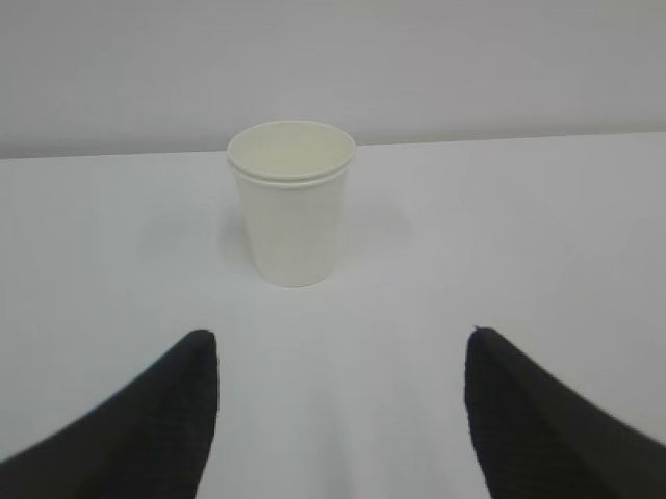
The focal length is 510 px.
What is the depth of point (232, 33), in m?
0.44
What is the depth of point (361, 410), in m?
0.25
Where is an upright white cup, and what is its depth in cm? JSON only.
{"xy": [290, 204], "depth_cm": 27.6}
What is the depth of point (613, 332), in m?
0.29
